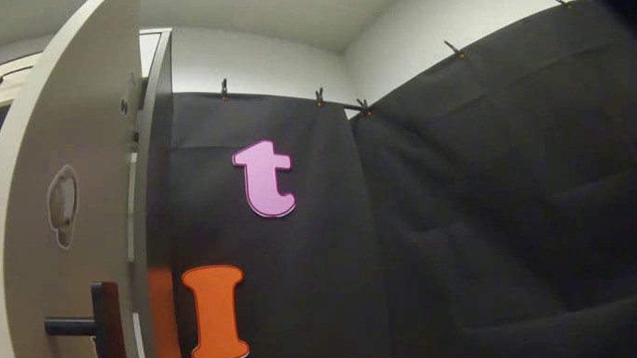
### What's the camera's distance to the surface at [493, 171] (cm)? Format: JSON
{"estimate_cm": 72}

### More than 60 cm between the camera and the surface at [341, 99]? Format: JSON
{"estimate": true}

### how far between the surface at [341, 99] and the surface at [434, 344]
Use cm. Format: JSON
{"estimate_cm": 112}

